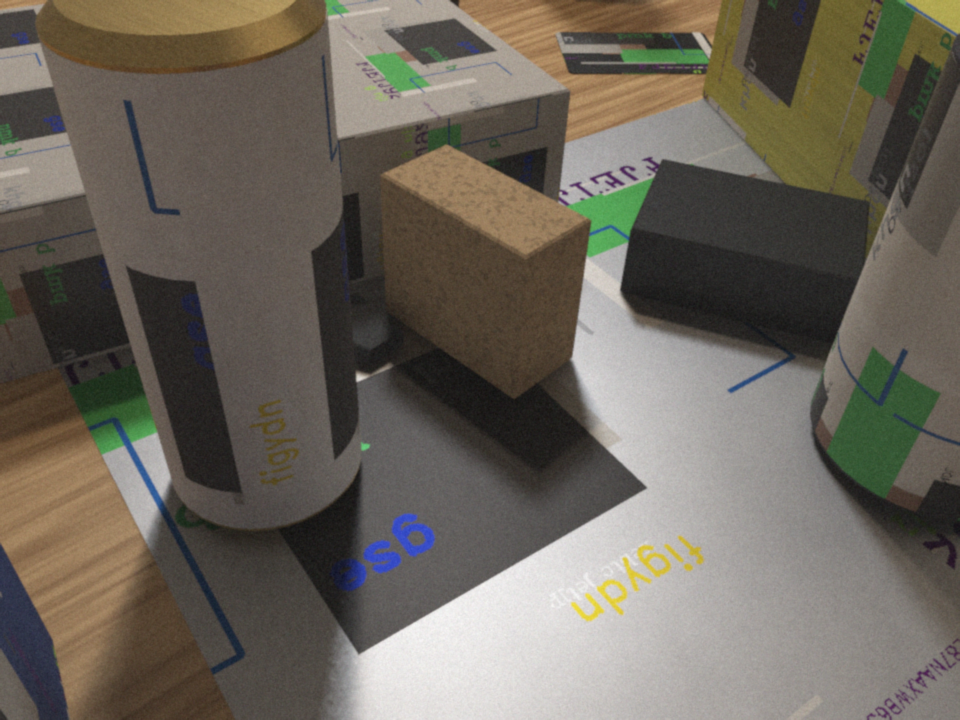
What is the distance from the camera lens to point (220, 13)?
0.157 metres

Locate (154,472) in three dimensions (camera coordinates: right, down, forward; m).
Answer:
(-0.092, 0.032, 0.252)

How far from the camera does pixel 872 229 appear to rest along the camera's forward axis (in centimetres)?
33.1

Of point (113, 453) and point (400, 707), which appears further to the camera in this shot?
point (113, 453)

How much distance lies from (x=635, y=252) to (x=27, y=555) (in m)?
0.208

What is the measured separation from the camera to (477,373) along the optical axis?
0.286 m

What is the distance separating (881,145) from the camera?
32.0 centimetres

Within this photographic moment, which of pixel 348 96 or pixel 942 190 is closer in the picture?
pixel 942 190

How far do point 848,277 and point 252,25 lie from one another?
20.9 centimetres

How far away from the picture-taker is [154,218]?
16.9 cm

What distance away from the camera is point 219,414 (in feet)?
0.668

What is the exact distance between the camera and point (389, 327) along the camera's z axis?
291mm

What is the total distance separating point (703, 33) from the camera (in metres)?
0.508

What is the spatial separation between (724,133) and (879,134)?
0.104 meters

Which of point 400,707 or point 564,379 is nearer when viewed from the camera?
point 400,707

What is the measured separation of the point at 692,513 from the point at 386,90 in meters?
0.175

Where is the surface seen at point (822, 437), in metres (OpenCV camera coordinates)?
(0.101, 0.023, 0.261)
